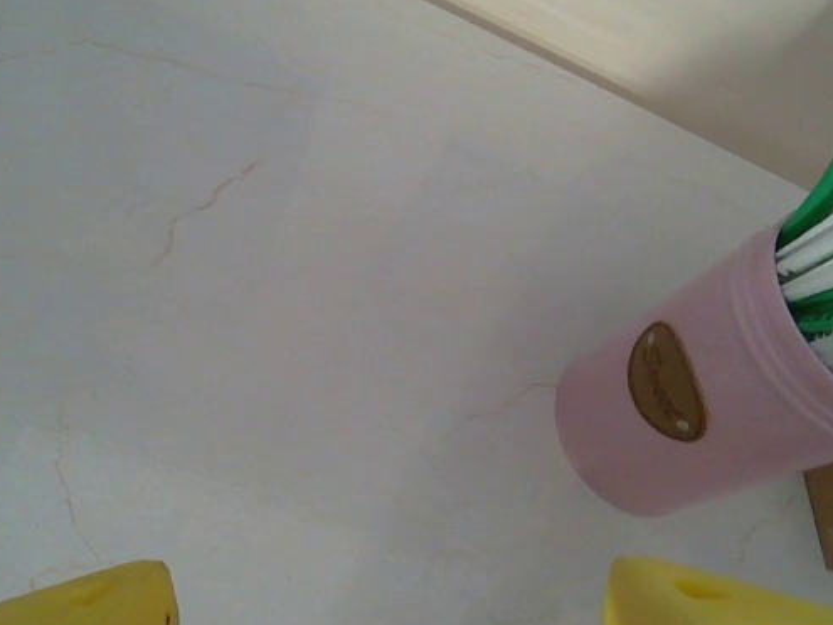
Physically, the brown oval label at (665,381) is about 5 cm in length.
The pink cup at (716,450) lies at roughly 30 cm from the camera.
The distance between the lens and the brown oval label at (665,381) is 30 cm.
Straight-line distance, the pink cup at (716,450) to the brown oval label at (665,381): 4 cm.
